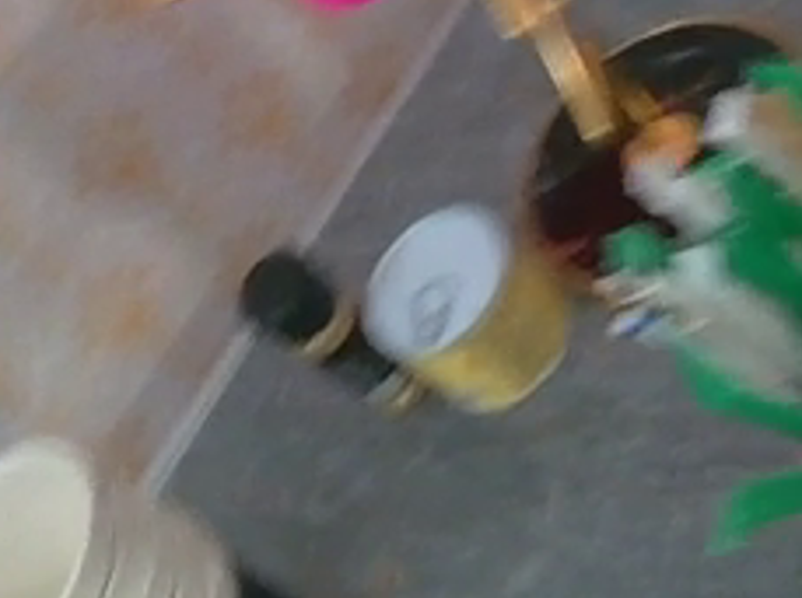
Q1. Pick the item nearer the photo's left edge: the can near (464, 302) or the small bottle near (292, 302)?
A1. the small bottle

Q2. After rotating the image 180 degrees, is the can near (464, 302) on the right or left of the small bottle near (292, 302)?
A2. left

